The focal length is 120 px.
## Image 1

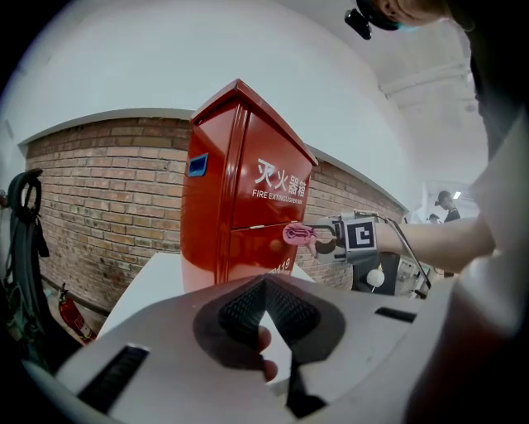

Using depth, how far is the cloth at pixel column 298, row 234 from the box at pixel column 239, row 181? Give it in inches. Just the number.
7.6
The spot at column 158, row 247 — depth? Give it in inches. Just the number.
21.6
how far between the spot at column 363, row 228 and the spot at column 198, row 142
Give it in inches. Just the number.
13.3
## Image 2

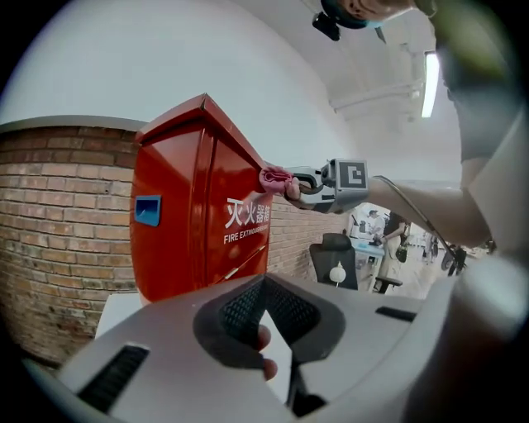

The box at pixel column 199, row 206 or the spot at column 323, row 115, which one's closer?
box at pixel column 199, row 206
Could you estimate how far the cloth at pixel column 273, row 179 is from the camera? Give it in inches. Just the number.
10.2
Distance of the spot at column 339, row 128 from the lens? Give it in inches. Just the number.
58.1
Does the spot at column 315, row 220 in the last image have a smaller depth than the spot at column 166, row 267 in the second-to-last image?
No
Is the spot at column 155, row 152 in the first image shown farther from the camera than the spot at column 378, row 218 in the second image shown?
No
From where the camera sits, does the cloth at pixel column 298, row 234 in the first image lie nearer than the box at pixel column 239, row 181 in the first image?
No
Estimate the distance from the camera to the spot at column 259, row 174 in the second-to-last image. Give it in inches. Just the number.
8.3
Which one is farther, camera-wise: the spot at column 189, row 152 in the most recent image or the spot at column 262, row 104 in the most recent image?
spot at column 262, row 104 in the most recent image
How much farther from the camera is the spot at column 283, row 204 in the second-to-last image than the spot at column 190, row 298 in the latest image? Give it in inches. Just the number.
9.0
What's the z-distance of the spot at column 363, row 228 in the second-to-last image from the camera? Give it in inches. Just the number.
6.8
